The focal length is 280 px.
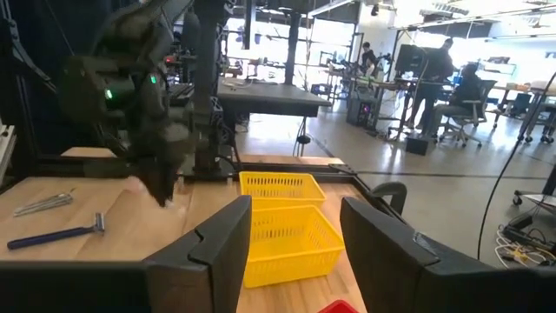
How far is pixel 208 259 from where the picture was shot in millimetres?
60

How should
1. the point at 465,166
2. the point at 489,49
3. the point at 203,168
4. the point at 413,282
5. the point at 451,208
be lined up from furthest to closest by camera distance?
the point at 489,49, the point at 465,166, the point at 451,208, the point at 203,168, the point at 413,282

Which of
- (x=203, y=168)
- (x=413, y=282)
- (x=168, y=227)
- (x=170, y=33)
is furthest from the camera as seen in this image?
(x=203, y=168)

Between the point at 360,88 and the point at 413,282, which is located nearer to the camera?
the point at 413,282

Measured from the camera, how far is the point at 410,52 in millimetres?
3734

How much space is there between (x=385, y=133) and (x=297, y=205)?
435.7 centimetres

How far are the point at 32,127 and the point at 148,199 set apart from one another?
11.00 inches

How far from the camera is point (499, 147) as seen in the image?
15.016ft

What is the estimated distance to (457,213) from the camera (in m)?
2.401

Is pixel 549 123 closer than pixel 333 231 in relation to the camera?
No

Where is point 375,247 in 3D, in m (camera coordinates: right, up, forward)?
(0.028, -0.025, 0.078)

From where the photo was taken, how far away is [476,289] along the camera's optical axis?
0.045 m

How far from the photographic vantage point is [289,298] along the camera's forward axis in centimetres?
36.2

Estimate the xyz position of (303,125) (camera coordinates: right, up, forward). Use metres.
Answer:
(0.131, 0.154, 1.337)

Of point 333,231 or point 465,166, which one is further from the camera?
point 465,166

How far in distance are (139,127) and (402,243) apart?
1.255ft

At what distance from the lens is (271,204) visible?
1.633 feet

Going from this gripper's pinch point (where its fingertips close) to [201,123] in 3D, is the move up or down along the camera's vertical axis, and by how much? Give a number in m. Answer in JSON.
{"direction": "up", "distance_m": 0.092}

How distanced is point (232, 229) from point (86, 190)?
596 millimetres

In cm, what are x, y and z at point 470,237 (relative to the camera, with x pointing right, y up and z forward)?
(144.1, -58.8, 207.2)

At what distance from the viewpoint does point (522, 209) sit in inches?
101.75

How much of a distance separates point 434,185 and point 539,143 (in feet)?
12.198

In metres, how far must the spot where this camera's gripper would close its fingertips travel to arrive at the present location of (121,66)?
0.338

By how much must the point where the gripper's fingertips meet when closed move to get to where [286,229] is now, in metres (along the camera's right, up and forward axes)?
(0.007, -0.101, 0.363)

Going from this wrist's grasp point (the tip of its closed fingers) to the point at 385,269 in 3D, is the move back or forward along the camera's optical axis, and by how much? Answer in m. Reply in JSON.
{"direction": "back", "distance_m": 0.036}

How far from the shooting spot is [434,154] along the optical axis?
395.0 centimetres

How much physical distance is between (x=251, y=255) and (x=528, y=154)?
5.478 meters
